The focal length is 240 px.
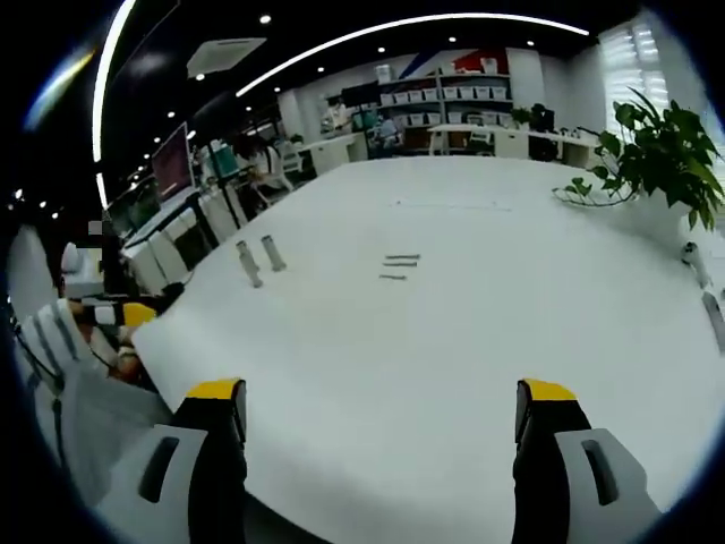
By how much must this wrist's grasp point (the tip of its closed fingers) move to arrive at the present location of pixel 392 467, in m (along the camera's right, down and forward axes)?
(0.011, 0.088, 0.018)

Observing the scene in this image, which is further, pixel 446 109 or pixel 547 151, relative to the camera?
pixel 446 109

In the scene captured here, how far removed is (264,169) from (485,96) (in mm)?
4360

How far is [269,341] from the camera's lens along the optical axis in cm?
27.6

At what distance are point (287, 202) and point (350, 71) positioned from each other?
5.350m

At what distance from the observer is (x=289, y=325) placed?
11.52 inches

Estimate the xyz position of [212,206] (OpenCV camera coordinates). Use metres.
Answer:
(-1.413, -0.611, 1.689)

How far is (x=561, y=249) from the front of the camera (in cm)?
30.5

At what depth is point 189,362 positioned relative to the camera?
26.1 centimetres

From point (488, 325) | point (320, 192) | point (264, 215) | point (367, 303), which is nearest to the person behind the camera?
point (488, 325)

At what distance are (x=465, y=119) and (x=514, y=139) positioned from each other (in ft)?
7.994

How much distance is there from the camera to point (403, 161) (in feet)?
3.130

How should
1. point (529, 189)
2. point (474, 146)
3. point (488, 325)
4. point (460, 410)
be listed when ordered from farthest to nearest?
point (474, 146), point (529, 189), point (488, 325), point (460, 410)

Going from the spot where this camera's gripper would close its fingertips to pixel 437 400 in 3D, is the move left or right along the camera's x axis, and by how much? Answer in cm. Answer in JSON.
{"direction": "right", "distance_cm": 5.2}

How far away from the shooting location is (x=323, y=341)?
10.37 inches

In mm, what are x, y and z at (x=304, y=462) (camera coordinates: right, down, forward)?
(-60, 160, 153)

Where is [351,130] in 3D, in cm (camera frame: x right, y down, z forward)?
(-39.7, -261.9, 373.2)

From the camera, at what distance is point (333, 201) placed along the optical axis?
2.171 feet

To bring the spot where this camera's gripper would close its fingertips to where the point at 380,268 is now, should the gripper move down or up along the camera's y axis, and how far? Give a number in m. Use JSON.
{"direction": "up", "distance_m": 0.074}

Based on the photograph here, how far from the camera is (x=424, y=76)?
11.584 feet

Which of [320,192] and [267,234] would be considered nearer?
[267,234]

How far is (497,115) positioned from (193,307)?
5376 millimetres

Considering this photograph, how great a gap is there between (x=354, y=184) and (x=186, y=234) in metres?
1.855

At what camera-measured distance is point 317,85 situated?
4.224 m

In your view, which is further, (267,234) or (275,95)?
(275,95)

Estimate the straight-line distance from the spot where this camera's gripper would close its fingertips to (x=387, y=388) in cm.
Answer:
9.0

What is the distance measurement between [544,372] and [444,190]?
51.0cm
